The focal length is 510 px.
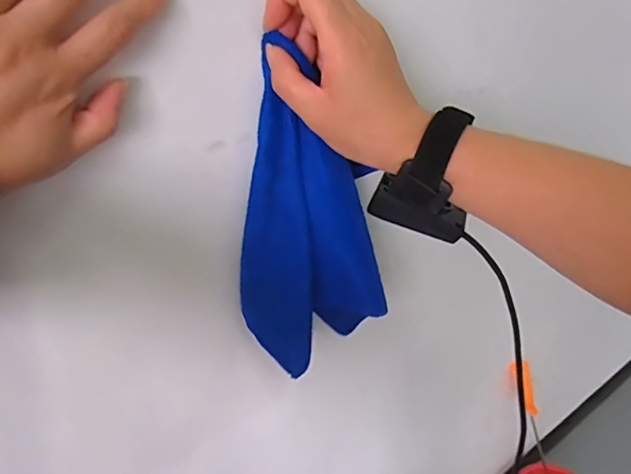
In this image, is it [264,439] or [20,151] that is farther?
[264,439]

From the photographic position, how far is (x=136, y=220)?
0.344 meters

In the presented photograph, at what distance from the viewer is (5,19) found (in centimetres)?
22.3

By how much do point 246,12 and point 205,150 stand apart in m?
0.092

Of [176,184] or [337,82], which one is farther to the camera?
[176,184]

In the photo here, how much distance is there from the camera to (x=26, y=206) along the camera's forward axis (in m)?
0.288

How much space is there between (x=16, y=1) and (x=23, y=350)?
0.211 m

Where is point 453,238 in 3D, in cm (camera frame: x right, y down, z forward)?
(10.1, 0.1, 37.2)

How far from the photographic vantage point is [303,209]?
0.376 metres

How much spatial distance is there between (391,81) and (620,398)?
3.615 ft

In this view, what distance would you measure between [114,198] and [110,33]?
0.358ft

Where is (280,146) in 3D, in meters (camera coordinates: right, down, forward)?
(-0.024, -0.063, 0.353)

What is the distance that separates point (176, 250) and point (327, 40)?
0.186 metres

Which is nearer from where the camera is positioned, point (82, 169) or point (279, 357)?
point (82, 169)

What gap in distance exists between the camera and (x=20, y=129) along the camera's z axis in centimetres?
23.8

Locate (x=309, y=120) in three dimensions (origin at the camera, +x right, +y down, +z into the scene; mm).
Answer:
(-4, -74, 323)

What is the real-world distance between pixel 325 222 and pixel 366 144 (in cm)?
8.7

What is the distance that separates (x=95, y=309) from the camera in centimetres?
35.3

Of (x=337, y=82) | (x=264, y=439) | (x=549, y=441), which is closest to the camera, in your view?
(x=337, y=82)

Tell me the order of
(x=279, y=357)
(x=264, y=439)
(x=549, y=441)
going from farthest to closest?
(x=549, y=441) > (x=264, y=439) > (x=279, y=357)

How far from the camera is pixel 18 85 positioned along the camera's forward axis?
9.15 inches

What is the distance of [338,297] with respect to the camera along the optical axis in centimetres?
42.6

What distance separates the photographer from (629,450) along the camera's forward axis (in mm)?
1083
